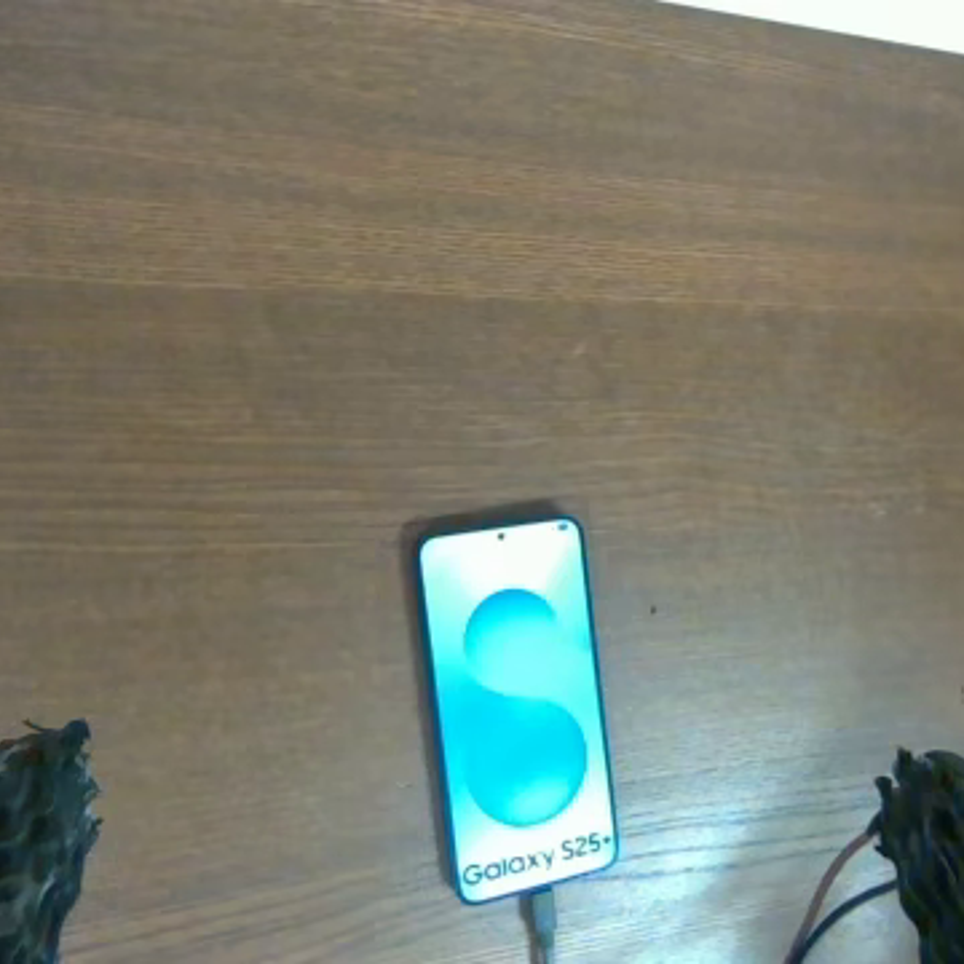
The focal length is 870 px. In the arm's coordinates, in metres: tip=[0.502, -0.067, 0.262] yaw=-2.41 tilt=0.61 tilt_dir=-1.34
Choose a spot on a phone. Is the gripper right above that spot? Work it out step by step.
Phone: pixel (507, 601)
Spot straight below the gripper: (285, 612)
Gap right in the image ≈ 0.091 m
Gap up in the image ≈ 0.004 m
Image right, in the arm's axes = (cos(yaw), sin(yaw)) = (cos(-2.41), sin(-2.41)) = (-0.744, -0.668)
Image up, in the arm's axes = (-sin(yaw), cos(yaw)) = (0.668, -0.744)
Move = gap right · image right + gap up · image up = 0.091 · (-0.744, -0.668) + 0.004 · (0.668, -0.744) = (-0.065, -0.064) m
Target = tip + move = (0.502, -0.067) + (-0.065, -0.064) = (0.437, -0.131) m
Length of the move = √((-0.065)² + (-0.064)²) = 0.091 m
Lined up (within 0.02 m)? 0.091 ≥ 0.02, so no
